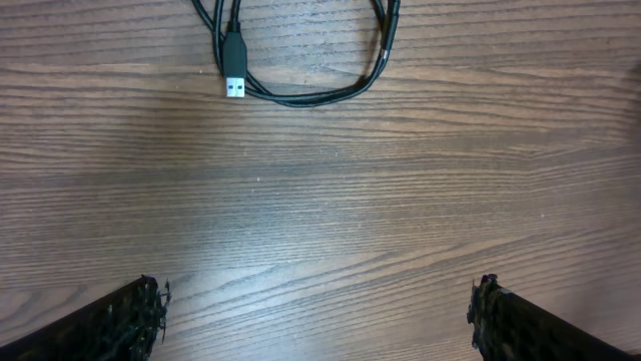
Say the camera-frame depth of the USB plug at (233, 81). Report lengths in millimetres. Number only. 216
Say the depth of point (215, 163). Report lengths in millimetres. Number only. 248
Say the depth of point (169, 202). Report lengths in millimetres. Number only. 250
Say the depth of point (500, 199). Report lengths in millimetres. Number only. 313
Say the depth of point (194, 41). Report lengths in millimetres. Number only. 219
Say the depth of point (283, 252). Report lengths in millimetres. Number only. 284
